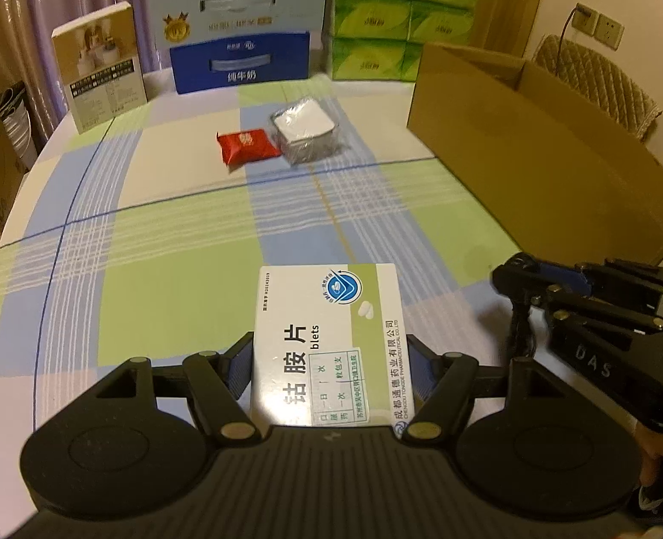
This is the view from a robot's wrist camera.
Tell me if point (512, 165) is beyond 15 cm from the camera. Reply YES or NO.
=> YES
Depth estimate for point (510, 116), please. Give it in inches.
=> ~9.1 in
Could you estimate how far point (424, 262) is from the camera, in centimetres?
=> ~26.2 cm
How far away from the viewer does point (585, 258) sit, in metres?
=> ~0.203 m
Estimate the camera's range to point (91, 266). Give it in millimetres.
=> ~231 mm
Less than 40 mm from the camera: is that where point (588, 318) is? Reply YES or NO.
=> NO
